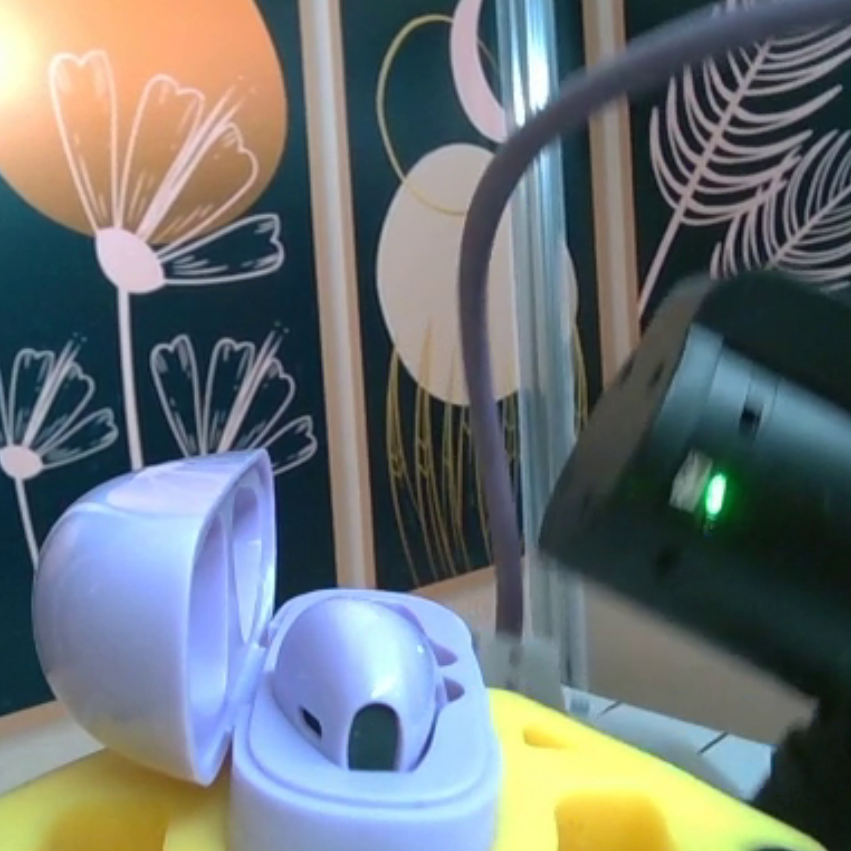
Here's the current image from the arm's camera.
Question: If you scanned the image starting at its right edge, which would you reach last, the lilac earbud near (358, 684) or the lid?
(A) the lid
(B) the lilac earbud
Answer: A

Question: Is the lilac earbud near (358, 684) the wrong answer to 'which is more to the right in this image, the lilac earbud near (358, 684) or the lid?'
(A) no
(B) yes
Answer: A

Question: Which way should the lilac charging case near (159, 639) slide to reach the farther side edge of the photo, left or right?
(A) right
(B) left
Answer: A

